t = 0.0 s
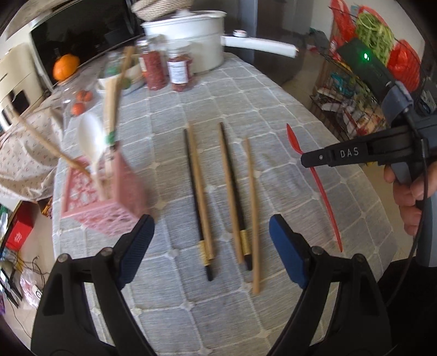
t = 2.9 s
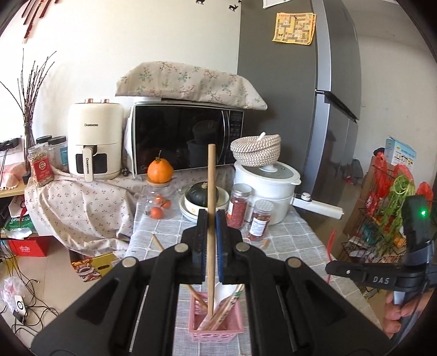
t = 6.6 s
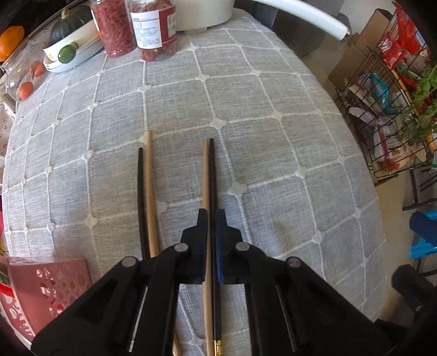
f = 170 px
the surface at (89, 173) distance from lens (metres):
0.140
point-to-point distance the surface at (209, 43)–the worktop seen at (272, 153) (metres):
0.199
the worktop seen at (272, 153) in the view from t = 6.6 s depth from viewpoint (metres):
0.159
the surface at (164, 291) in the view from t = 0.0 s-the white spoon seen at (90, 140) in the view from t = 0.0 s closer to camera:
white spoon seen at (90, 140) in the view from t = 0.0 s
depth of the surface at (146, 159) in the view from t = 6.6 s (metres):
0.146
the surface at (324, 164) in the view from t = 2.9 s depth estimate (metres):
0.614
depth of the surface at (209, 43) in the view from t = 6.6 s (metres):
0.205
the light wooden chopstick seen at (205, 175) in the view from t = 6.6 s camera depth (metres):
0.147
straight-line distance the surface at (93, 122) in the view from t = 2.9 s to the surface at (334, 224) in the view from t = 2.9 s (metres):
1.590
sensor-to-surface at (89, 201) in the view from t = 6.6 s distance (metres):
0.133
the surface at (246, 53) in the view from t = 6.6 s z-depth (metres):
0.203
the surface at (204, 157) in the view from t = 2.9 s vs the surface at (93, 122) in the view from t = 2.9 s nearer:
surface at (93, 122) in the view from t = 2.9 s
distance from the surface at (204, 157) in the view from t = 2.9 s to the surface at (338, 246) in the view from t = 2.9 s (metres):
1.027
